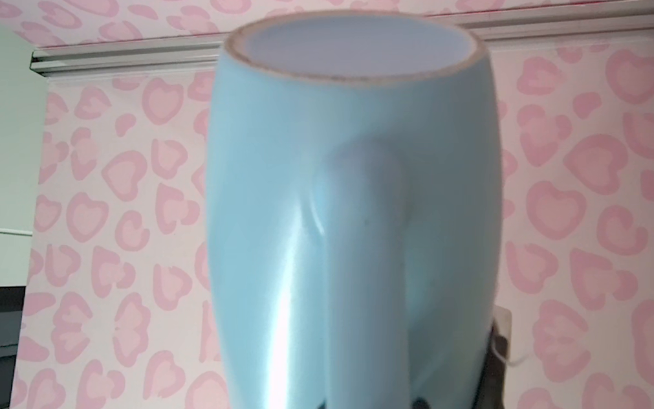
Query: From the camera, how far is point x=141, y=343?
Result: 65.3 centimetres.
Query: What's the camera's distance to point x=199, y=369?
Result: 62.4 centimetres.
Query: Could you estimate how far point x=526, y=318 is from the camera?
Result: 52.4 centimetres.
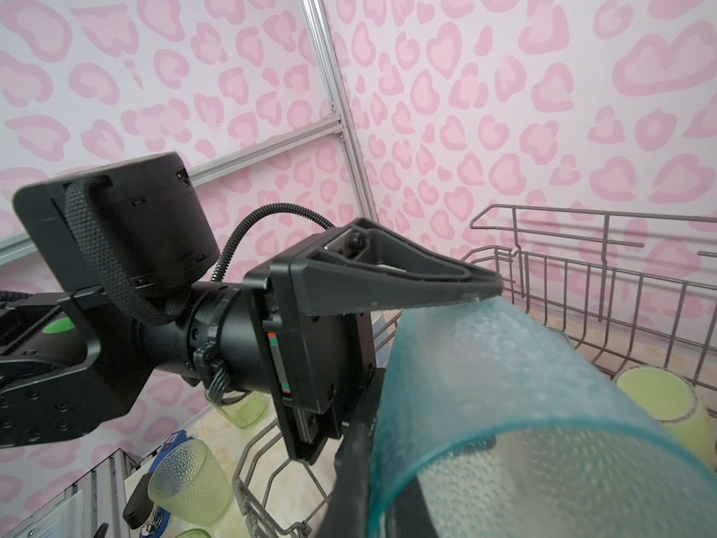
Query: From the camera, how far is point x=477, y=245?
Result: 65.9 centimetres.
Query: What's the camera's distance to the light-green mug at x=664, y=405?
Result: 24.7 centimetres.
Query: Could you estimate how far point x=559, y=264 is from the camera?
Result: 54.0 centimetres.
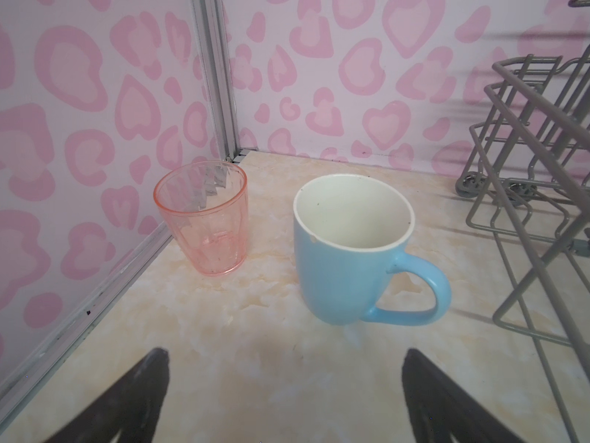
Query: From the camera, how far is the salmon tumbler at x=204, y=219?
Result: 19.7 centimetres.
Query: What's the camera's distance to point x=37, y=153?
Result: 22.1 centimetres.
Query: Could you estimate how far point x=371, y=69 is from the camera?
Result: 38.5 centimetres.
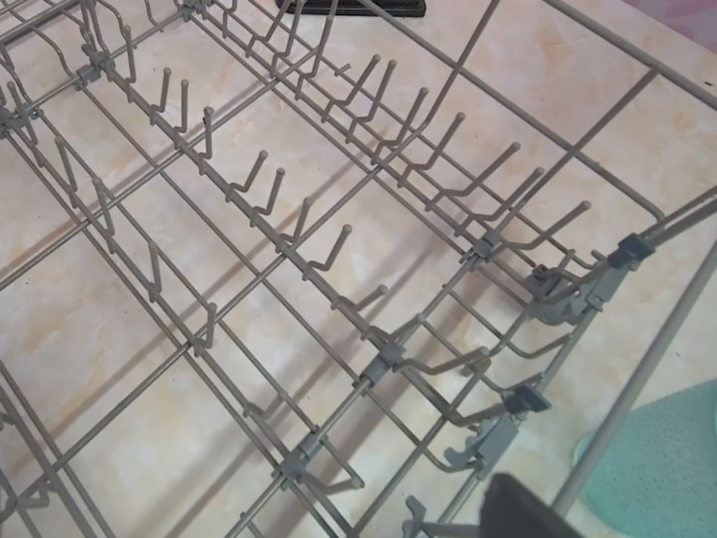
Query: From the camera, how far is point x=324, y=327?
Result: 35.6 centimetres.
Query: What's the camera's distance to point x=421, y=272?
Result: 39.6 centimetres.
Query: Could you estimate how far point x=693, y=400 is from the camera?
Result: 29.9 centimetres.
